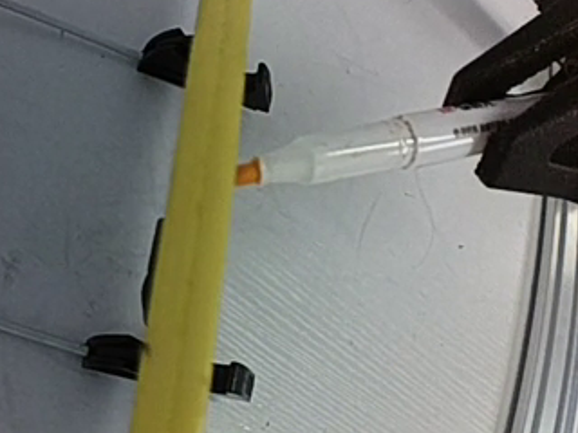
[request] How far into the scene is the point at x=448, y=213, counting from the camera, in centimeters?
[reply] About 42.7 cm.
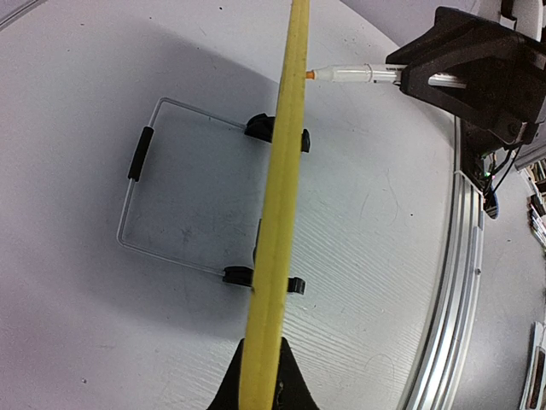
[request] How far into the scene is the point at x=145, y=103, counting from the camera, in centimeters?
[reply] About 27.8 cm.
